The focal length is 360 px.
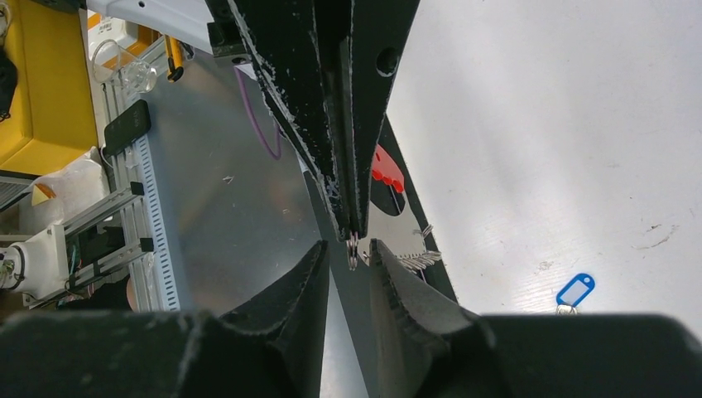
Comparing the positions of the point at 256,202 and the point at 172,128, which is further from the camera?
the point at 172,128

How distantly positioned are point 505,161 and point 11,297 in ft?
3.67

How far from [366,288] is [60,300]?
81.4 centimetres

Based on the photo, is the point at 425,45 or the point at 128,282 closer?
the point at 425,45

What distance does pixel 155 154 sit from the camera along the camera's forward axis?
29.35 inches

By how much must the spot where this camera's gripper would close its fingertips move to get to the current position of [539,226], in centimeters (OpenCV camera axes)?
(23.1, 1.3, 28.5)

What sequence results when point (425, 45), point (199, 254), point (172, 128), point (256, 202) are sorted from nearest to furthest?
point (425, 45)
point (256, 202)
point (199, 254)
point (172, 128)

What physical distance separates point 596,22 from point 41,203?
291.1 cm

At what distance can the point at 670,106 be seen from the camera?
393 mm

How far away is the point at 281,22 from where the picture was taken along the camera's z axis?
96 millimetres

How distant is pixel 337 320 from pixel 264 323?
49.3cm

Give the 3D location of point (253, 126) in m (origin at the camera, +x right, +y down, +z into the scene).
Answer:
(-0.173, -0.133, 0.628)

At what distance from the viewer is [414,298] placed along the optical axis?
0.08m

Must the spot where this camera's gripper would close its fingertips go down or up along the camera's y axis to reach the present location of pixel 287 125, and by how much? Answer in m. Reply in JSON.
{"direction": "up", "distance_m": 0.053}

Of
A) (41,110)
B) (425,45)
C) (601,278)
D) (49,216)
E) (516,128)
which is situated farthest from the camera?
(49,216)

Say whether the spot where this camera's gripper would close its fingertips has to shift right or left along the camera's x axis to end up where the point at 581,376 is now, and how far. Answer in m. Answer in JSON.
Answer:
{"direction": "right", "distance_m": 0.020}

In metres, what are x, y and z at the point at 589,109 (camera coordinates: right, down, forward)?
(0.285, -0.110, 0.425)

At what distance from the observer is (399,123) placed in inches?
20.69

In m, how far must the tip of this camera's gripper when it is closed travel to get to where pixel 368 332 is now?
0.40

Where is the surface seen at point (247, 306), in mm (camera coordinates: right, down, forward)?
(-24, 24, 81)

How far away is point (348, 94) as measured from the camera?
4.62 inches

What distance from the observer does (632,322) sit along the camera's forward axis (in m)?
0.03

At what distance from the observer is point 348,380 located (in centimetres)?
52.0

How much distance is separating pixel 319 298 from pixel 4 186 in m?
2.96

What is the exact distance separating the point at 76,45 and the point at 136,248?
2238 mm

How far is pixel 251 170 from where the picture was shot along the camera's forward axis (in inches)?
24.88

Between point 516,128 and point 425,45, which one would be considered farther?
point 425,45
